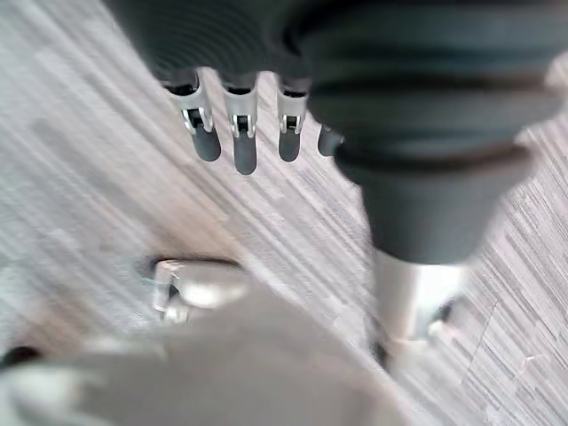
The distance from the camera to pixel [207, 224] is 21 in.
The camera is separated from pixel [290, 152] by 7 in.
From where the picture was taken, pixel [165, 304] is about 20 in away.
